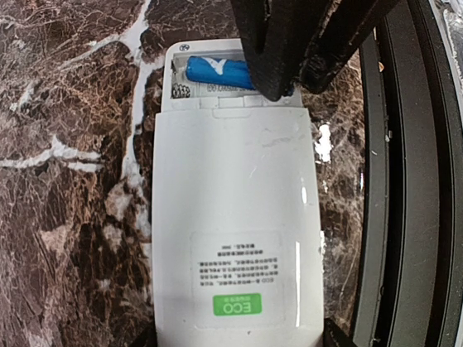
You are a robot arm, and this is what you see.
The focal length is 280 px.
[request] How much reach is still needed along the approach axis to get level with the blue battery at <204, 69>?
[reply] approximately 5cm
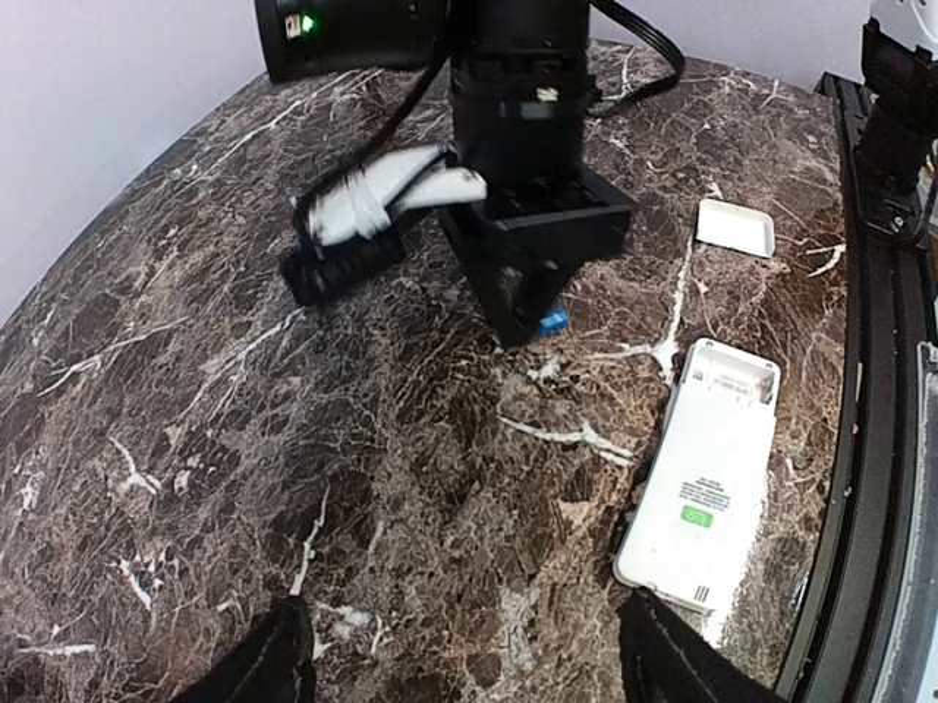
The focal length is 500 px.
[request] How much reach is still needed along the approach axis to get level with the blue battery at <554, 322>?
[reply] approximately 19cm
